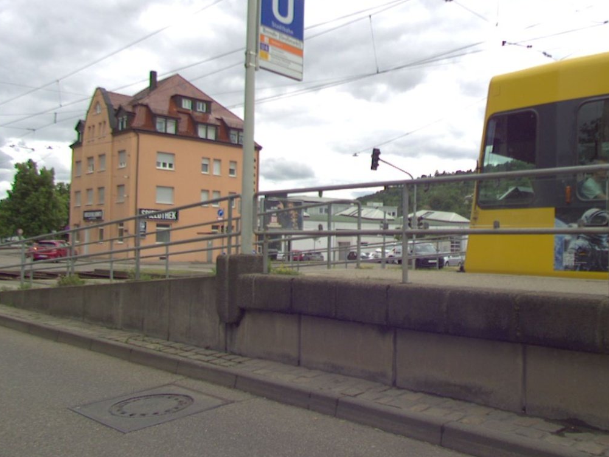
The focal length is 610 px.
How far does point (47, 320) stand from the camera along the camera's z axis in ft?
30.2

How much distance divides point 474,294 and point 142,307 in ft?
16.6

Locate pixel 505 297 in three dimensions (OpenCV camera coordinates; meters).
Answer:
(1.44, 0.48, 4.23)

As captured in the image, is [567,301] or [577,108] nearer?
[567,301]

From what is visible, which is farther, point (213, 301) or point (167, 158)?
point (167, 158)

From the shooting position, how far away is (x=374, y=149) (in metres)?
28.9

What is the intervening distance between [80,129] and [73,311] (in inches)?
2460

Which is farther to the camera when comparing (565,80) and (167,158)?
(167,158)

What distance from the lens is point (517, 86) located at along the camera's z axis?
7.10 m

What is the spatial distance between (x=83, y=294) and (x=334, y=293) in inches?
209

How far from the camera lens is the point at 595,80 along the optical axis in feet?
20.9

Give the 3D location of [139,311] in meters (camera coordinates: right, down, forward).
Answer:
(-2.14, 1.06, 8.25)

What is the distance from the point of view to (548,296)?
4017 millimetres

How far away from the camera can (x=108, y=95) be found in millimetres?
63251

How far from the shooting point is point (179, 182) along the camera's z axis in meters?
60.2

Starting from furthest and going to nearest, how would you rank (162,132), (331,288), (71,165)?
1. (71,165)
2. (162,132)
3. (331,288)

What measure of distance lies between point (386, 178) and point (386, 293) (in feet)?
3.38

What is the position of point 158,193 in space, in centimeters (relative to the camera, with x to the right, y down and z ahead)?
(-1364, -324, 5915)

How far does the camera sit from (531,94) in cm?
692

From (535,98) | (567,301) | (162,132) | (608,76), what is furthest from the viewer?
(162,132)

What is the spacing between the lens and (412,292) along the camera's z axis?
16.0 ft

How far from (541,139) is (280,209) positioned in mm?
46737

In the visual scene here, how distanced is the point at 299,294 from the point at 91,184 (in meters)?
61.8
